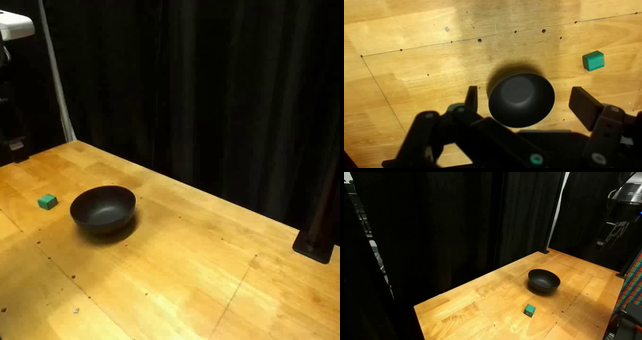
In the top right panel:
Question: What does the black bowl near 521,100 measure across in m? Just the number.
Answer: 0.172

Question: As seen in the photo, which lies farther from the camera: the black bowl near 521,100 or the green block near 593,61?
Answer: black bowl

